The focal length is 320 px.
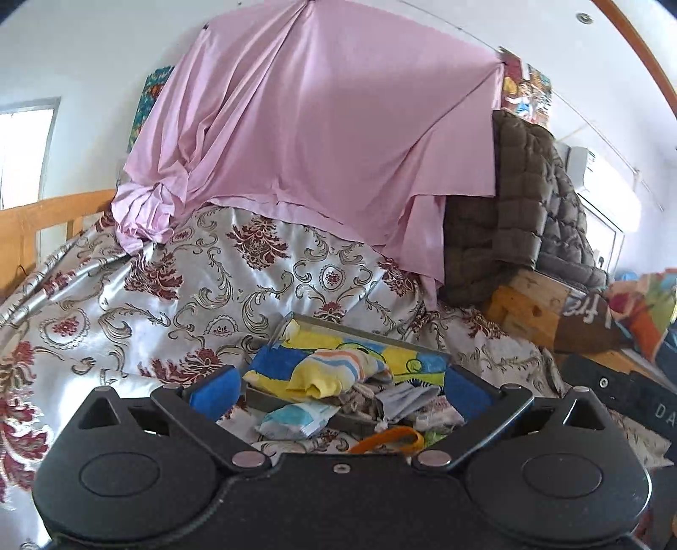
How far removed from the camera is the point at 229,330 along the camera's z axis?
0.556 m

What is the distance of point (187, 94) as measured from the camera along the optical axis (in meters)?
0.891

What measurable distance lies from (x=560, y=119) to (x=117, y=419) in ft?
6.623

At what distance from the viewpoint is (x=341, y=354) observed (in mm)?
458

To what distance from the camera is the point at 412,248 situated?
0.893 meters

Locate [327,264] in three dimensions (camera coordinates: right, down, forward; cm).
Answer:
(-3.6, -6.7, 77.2)

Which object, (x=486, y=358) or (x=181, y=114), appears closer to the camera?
(x=486, y=358)

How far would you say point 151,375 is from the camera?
0.353 m

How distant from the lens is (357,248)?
2.812 feet

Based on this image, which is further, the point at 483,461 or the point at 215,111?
the point at 215,111

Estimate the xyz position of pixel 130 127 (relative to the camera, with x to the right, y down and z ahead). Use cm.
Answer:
(-84.4, -65.4, 92.7)

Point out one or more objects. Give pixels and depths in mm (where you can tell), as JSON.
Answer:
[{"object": "wooden rail", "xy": [42, 220]}, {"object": "light blue packet", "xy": [296, 419], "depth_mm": 361}, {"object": "orange ring", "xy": [392, 438]}, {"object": "flowered bedspread", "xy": [212, 288], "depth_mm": 595}, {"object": "pink sheet", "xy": [317, 140], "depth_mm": 1023}, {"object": "yellow striped sock", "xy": [334, 372], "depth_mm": 407}]

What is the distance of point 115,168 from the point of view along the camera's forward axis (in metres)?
0.957

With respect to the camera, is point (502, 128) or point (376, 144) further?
point (376, 144)

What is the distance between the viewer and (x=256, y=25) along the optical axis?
2.851 ft

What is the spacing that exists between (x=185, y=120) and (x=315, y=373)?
1.032 metres

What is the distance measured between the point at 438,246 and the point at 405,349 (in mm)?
371

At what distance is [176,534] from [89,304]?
1.453 feet
